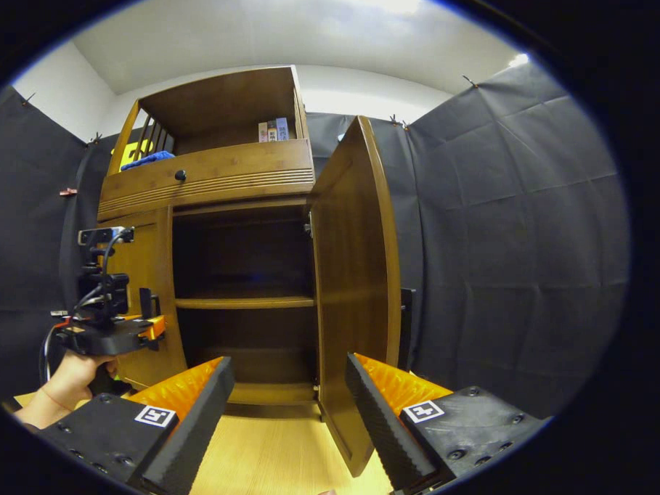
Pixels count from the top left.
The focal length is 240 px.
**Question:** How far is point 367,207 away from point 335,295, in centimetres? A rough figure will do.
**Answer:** That's roughly 16 centimetres.

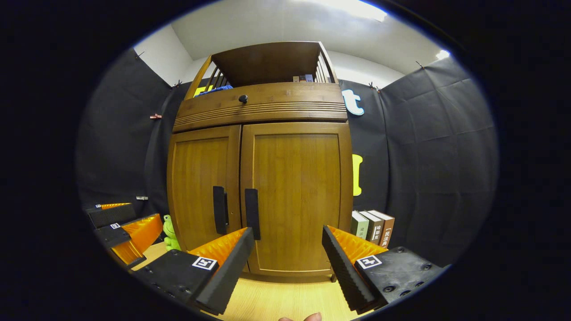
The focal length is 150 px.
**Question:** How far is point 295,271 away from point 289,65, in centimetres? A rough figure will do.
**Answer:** That's roughly 108 centimetres.

